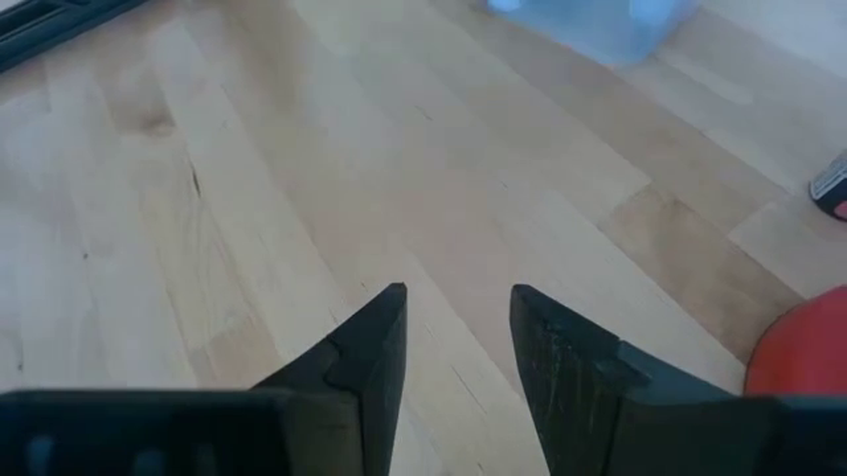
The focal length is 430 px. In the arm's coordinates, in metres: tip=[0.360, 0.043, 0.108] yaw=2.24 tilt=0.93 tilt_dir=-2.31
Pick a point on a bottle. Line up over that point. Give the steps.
Bottle: at (827, 187)
Going straight down, the gripper lands at: (494, 397)
Error right in the picture ≈ 0.180 m
Error up in the picture ≈ 0.095 m
Picture right, in the arm's axes = (cos(yaw), sin(yaw)) = (cos(2.24), sin(2.24)) = (-0.620, 0.784)
Picture up, in the arm's axes = (-sin(yaw), cos(yaw)) = (-0.784, -0.620)
Move = error right · picture right + error up · picture up = 0.180 · (-0.620, 0.784) + 0.095 · (-0.784, -0.620) = (-0.186, 0.082) m
Target = tip + move = (0.360, 0.043) + (-0.186, 0.082) = (0.174, 0.125) m
Distance to move = √((-0.186)² + 0.082²) = 0.203 m
Lined up already (within 0.02 m)? 0.203 ≥ 0.02, so no
